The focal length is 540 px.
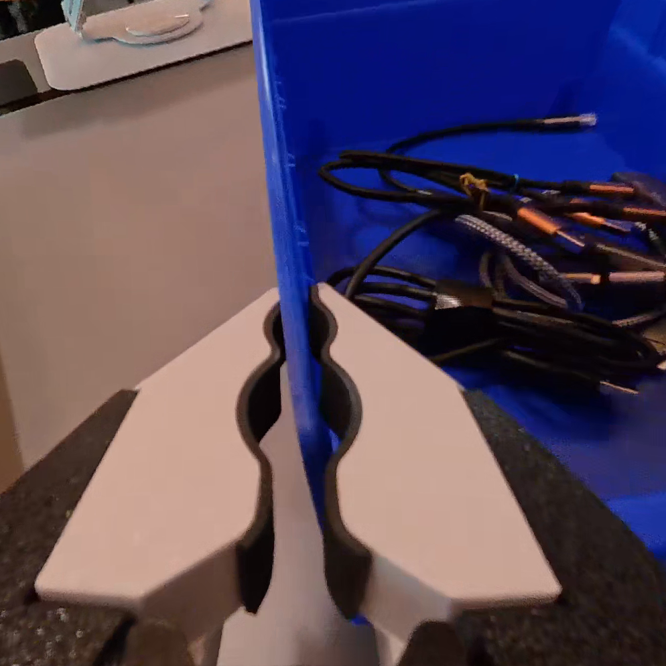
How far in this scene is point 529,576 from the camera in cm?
6.8

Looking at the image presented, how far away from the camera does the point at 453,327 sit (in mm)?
215

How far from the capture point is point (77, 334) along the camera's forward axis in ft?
0.85

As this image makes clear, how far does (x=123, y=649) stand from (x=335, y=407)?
56mm

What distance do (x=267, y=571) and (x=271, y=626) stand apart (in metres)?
0.11

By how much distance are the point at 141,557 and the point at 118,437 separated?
0.077 feet

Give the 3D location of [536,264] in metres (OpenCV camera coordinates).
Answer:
(0.082, -0.027, 0.228)

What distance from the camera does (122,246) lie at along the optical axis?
0.30 meters

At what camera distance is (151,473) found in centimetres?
7.8

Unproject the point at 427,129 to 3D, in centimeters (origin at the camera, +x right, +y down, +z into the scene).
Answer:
(5.7, -12.6, 34.5)

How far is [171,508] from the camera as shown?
0.239 ft

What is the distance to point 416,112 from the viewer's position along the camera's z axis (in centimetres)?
33.8

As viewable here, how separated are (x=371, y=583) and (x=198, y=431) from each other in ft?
0.12

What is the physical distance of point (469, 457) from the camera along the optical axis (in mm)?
85
